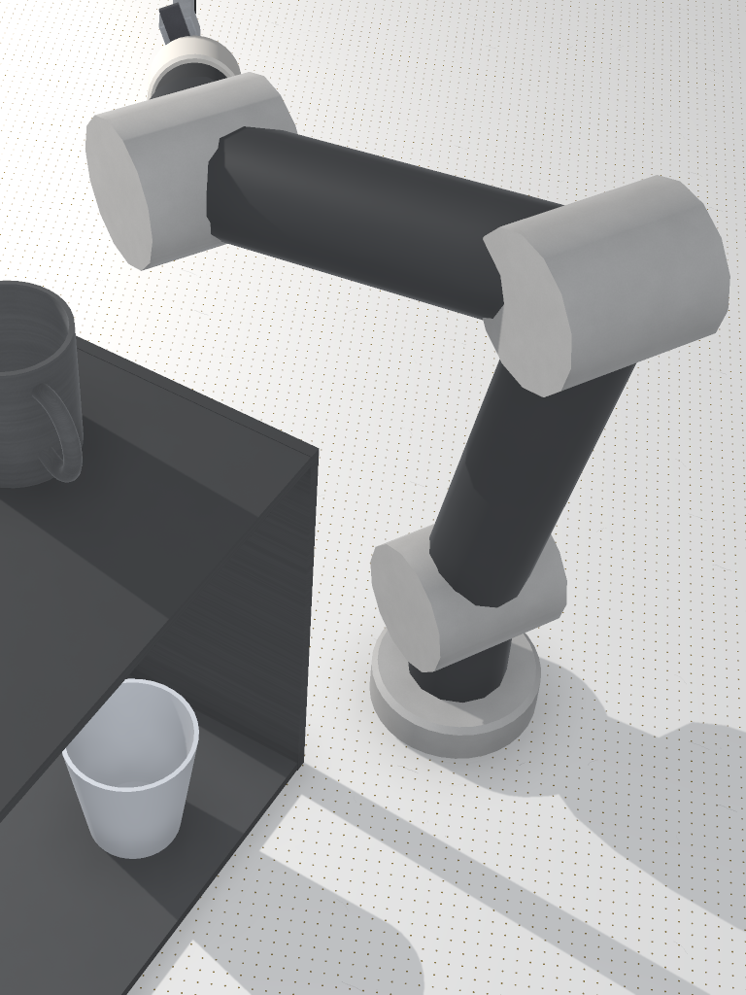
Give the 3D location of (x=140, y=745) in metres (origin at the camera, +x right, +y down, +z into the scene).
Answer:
(-0.153, 0.163, 1.268)

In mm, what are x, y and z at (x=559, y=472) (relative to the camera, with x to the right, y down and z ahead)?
(106, -14, 1101)

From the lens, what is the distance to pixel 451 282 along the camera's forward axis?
3.319 ft

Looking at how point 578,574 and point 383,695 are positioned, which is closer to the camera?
point 383,695

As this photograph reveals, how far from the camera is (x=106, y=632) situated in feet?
3.28

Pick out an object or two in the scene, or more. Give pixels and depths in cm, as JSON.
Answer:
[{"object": "mug", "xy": [39, 388], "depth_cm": 101.4}]

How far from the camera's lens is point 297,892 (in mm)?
1253

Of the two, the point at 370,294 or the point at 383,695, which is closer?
the point at 383,695

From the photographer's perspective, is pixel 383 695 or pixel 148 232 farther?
pixel 383 695

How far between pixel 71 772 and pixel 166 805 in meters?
0.06

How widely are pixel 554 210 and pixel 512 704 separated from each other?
0.44 metres

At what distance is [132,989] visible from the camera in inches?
47.22

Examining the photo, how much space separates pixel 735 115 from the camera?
1863 millimetres

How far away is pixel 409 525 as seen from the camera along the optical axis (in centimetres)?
147.7

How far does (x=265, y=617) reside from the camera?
1220 millimetres

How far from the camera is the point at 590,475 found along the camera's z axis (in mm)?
1523

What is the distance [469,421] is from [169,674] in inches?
14.43

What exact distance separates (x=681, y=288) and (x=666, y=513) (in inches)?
21.43
